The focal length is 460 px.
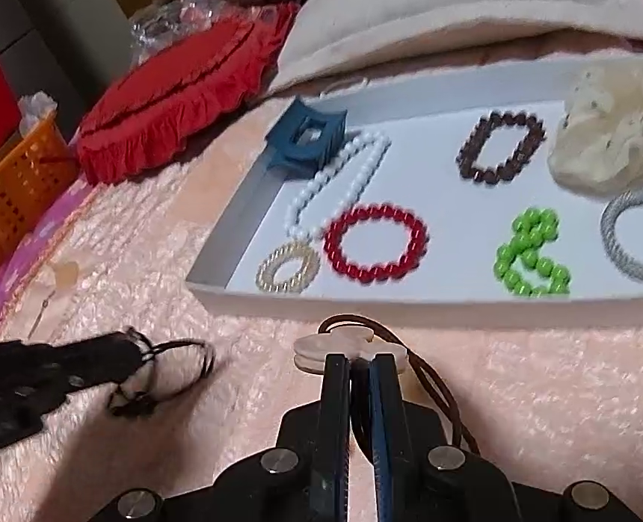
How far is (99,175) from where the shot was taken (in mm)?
612

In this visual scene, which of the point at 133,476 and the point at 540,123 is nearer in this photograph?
the point at 133,476

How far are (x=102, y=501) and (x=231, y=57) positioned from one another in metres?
0.47

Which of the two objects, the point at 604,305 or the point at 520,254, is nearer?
the point at 604,305

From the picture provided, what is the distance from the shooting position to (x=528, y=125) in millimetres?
292

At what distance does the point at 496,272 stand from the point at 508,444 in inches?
3.64

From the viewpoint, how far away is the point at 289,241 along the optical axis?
32.6 cm

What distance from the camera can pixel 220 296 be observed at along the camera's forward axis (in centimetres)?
27.8

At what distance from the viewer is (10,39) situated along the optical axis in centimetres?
116.5

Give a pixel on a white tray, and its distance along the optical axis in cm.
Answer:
(494, 308), 19.5 cm

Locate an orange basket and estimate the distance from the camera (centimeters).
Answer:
(1, 200), 59.0 centimeters

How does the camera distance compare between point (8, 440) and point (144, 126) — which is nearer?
point (8, 440)

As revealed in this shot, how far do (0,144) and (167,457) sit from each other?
63.1cm

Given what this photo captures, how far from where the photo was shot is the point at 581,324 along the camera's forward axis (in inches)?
7.34

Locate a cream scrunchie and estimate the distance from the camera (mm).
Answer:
(632, 133), 204 mm

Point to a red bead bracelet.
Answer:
(376, 243)

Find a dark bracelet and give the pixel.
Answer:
[502,148]

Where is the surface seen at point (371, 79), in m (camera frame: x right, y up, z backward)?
(0.052, 0.194, -0.464)

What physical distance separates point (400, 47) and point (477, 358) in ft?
1.08

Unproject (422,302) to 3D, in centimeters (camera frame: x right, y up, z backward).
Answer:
(4.6, -1.9, -20.8)

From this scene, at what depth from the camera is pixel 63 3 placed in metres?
1.43

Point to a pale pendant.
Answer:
(345, 346)

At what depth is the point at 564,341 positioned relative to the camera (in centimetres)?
19.1
